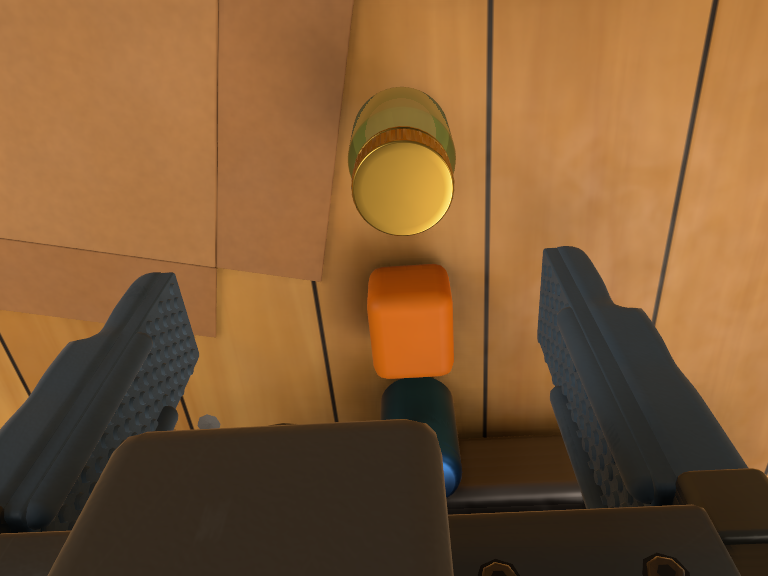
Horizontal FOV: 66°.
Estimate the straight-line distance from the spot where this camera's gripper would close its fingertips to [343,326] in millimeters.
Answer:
201

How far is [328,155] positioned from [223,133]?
53 millimetres

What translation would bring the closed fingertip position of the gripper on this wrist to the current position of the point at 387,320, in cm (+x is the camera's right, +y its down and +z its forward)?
(0.8, 1.2, 14.5)

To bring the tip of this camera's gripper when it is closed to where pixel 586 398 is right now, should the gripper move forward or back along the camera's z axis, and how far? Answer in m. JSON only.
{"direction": "back", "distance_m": 0.041}

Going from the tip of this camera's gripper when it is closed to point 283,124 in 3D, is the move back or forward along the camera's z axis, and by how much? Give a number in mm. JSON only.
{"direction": "forward", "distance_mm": 133}

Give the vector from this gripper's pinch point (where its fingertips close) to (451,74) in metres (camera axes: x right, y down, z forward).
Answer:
(0.038, -0.106, 0.122)

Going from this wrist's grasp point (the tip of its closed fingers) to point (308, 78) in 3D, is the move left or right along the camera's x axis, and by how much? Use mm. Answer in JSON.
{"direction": "left", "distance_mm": 30}

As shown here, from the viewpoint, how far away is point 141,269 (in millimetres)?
335

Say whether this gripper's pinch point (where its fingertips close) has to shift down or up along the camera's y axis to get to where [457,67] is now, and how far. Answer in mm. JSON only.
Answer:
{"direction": "up", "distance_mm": 109}

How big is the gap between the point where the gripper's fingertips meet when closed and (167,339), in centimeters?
5.0

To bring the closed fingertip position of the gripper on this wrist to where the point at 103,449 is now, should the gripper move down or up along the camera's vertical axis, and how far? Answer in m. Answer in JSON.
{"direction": "down", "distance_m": 0.027}

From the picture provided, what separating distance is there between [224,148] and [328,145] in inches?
2.08

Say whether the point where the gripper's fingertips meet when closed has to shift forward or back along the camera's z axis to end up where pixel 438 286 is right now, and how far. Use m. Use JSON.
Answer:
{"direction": "forward", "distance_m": 0.148}

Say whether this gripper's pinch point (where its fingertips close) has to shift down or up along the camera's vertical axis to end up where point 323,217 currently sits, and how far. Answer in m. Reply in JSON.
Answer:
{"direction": "up", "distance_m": 0.042}

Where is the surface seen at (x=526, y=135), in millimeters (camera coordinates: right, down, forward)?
(72, -77, 295)

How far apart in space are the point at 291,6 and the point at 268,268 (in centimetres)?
13.7

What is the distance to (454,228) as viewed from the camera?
322 mm

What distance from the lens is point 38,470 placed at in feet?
0.317

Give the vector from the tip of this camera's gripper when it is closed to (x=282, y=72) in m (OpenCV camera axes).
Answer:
(-0.042, -0.106, 0.120)

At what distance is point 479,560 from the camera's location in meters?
0.066
